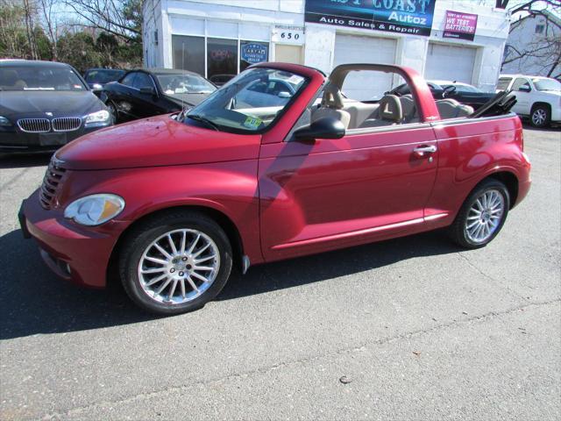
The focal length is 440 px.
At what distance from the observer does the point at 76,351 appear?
2.62 m

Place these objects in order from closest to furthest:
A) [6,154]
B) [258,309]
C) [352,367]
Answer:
[352,367]
[258,309]
[6,154]

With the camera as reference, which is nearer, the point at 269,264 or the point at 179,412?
the point at 179,412

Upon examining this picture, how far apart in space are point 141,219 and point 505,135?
11.2ft

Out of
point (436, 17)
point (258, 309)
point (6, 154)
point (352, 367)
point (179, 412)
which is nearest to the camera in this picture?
point (179, 412)

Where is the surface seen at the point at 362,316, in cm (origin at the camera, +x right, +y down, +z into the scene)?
(58, 75, 316)

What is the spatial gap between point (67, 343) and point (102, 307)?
1.35 feet

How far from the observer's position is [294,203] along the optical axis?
319 centimetres

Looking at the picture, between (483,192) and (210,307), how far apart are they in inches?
108

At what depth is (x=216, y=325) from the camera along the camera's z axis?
9.68ft

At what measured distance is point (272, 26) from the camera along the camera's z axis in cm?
1697

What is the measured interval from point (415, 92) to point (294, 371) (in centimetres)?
255

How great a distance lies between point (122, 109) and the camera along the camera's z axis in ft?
32.3

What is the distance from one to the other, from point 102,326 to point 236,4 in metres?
15.7

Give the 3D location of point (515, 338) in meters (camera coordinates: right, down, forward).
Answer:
(1.61, 0.88, 3.03)

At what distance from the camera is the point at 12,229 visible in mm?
4195

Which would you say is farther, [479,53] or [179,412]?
[479,53]

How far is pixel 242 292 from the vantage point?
11.1 ft

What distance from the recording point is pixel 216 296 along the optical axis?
127 inches

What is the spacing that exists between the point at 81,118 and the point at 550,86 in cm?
1604

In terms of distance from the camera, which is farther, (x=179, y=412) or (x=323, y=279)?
(x=323, y=279)

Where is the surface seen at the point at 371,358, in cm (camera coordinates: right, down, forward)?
(56, 91, 273)

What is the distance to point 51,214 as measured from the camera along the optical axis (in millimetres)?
2824
